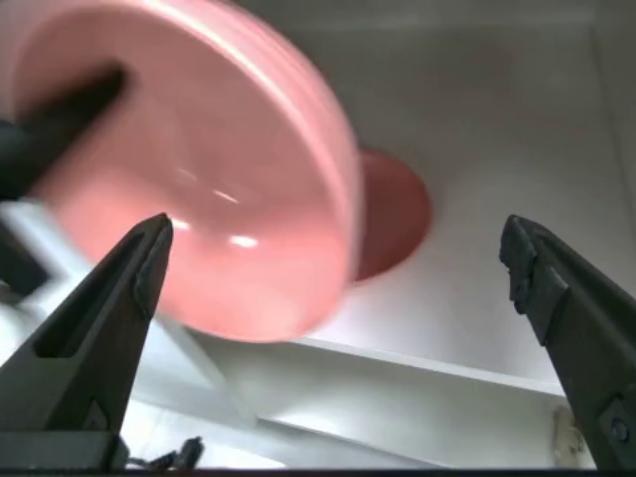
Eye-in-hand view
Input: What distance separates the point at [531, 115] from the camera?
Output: Approx. 42.4 centimetres.
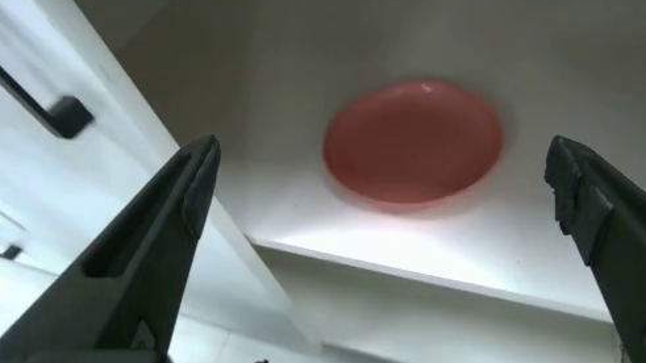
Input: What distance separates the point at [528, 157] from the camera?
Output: Approx. 34.3 centimetres.
